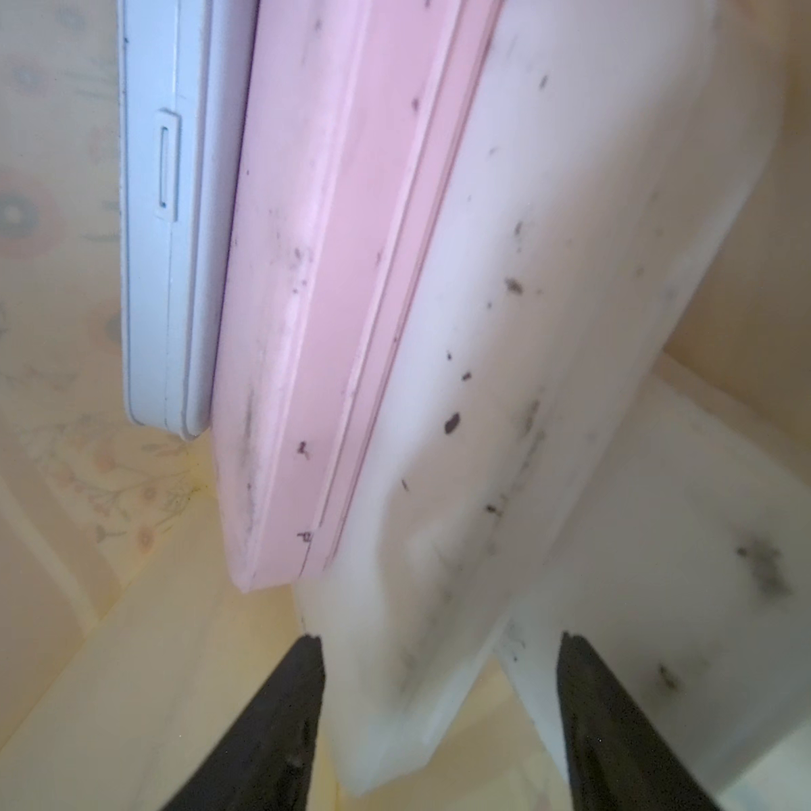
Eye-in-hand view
fingertips to the pencil case near (463,317) along approach axis = 29 millimetres
the pencil case near (463,317) in-plane fingertip correction = right: 4 millimetres, up: 60 millimetres
